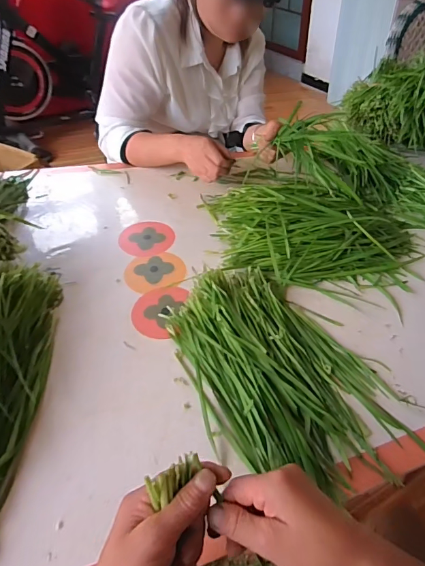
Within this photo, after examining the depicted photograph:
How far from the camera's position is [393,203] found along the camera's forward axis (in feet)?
2.529

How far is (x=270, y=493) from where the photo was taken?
32.2cm

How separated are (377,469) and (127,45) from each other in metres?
0.887

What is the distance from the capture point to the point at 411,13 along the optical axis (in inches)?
54.88

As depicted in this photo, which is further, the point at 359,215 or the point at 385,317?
the point at 359,215

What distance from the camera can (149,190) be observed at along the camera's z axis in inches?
33.47

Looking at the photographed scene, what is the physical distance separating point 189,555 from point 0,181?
0.785 meters

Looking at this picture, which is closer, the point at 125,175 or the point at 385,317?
the point at 385,317

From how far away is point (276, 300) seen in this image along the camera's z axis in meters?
0.592

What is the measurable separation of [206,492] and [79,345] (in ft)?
1.005

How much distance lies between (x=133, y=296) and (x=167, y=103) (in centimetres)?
52.6

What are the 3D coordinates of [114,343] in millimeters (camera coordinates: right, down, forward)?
(-124, 76, 571)

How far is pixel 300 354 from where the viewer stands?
20.86 inches

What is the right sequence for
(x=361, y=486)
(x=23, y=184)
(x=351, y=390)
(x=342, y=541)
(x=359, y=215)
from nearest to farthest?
(x=342, y=541)
(x=361, y=486)
(x=351, y=390)
(x=359, y=215)
(x=23, y=184)

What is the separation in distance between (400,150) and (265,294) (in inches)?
26.65

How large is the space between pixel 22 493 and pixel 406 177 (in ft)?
2.641

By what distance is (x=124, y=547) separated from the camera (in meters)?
0.312

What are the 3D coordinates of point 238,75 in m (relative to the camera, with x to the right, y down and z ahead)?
(0.069, -0.545, 0.979)

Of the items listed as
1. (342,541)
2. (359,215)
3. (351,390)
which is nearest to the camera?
(342,541)

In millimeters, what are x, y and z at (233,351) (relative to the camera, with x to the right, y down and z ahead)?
(32, 85, 530)

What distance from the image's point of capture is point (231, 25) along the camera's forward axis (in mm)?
815

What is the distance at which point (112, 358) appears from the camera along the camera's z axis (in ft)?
1.822

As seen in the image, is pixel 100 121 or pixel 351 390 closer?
pixel 351 390
